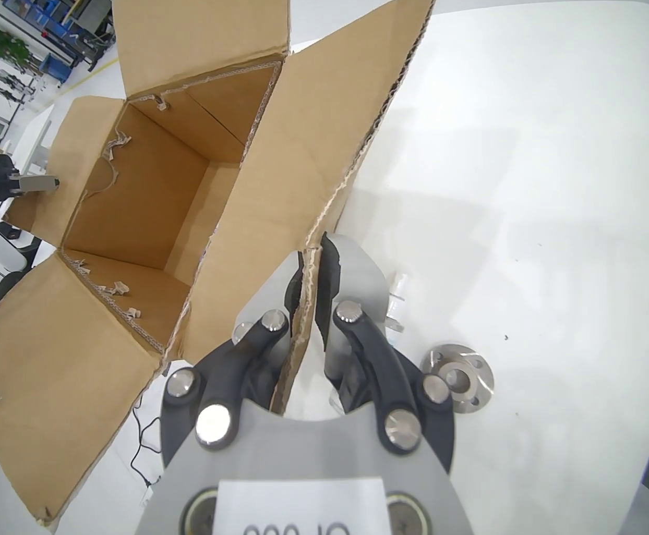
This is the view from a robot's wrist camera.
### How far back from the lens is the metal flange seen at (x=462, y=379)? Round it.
~8 inches.

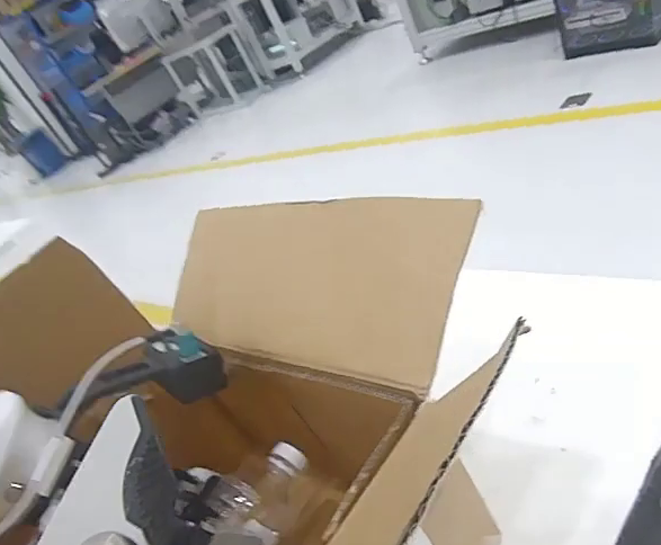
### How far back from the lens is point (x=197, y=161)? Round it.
~170 inches.

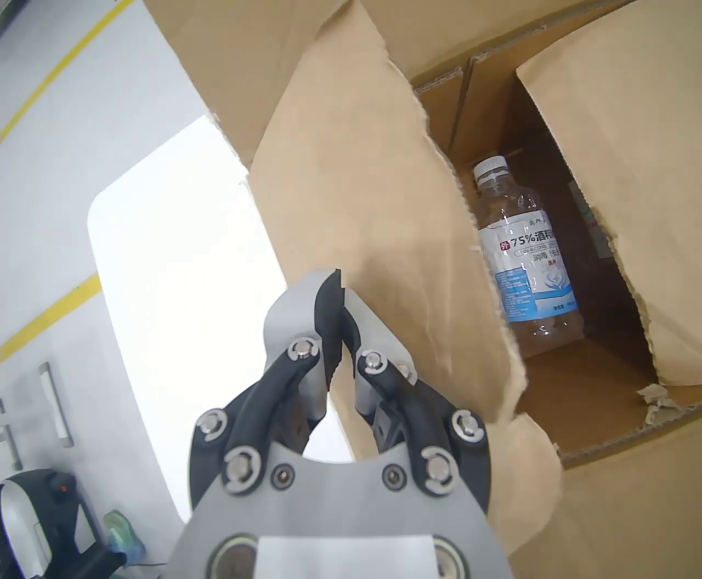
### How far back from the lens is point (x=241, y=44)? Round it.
~6 inches.

